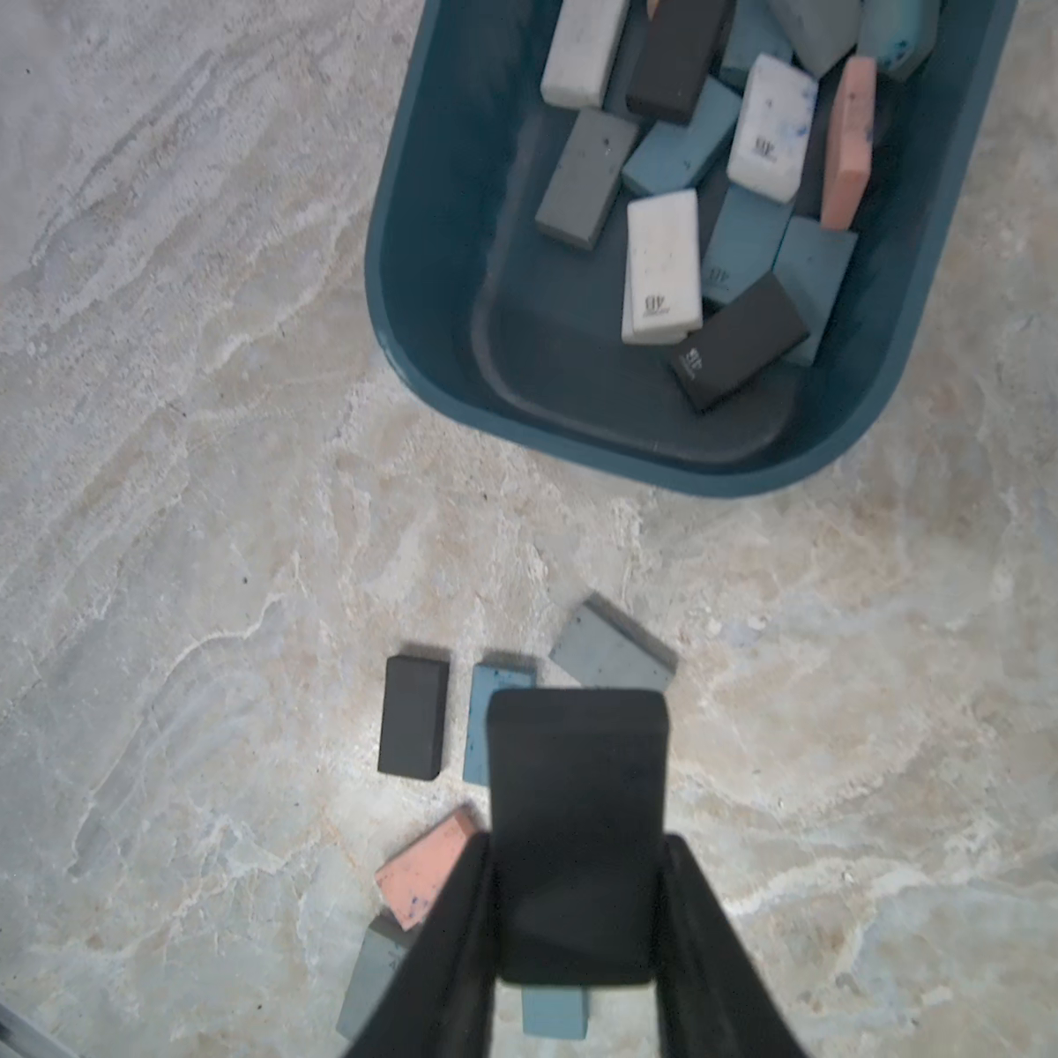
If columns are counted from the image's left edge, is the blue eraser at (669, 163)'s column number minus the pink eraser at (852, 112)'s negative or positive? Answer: Negative.
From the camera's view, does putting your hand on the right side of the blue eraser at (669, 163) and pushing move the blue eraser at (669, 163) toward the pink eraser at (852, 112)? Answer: No.
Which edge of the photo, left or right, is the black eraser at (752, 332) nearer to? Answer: Right.
